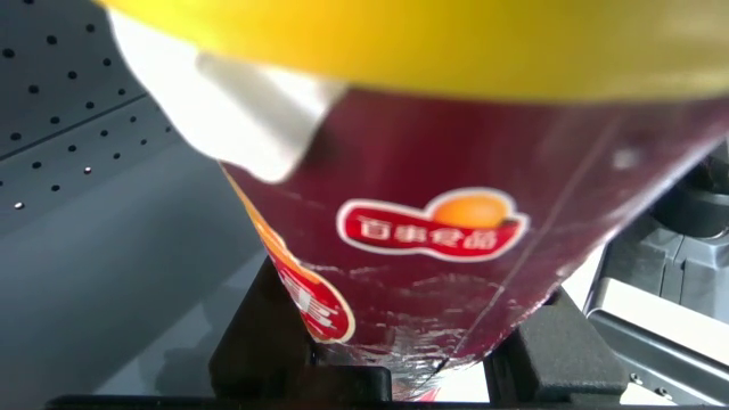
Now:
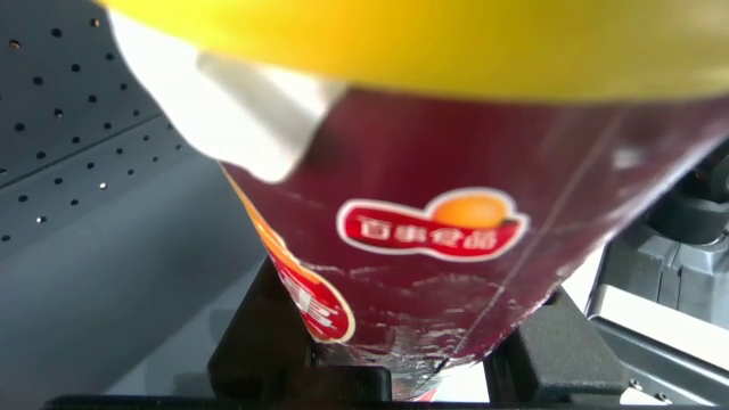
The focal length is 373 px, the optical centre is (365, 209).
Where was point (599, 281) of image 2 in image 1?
[601, 275]
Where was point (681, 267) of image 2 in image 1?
[685, 260]
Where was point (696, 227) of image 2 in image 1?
[701, 219]
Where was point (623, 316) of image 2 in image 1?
[625, 310]
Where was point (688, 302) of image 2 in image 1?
[691, 296]
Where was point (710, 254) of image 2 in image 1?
[714, 247]
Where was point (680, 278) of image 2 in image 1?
[683, 271]
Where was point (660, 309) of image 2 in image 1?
[662, 303]
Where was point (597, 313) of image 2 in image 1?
[599, 307]
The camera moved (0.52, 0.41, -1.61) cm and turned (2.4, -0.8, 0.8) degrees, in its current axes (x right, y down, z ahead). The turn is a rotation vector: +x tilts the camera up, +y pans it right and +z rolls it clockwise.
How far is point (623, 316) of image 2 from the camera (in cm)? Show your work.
Same point in image 1: (625, 310)
Lens distortion: small
Corrected for the turn = (625, 310) rotated by (-2.4, 0.8, -0.8) degrees = (638, 324)
Parallax in x = 638 − 623 = 15 px
Pixels from centre = 638 − 365 = 273 px
Depth = (focal length × move right − pixels from centre × move ahead) ÷ parallax = (373 × 0.52 − 273 × (-1.61)) ÷ 15 = (193.96 − (-439.53)) ÷ 15 = 633.49 ÷ 15 = 42.2 cm
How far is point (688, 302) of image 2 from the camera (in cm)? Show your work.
Same point in image 1: (691, 296)
Lens distortion: small
Corrected for the turn = (691, 296) rotated by (-2.4, 0.8, -0.8) degrees = (705, 309)
Parallax in x = 705 − 688 = 17 px
Pixels from centre = 705 − 365 = 340 px
Depth = (focal length × move right − pixels from centre × move ahead) ÷ parallax = (373 × 0.52 − 340 × (-1.61)) ÷ 17 = (193.96 − (-547.4)) ÷ 17 = 741.36 ÷ 17 = 43.6 cm
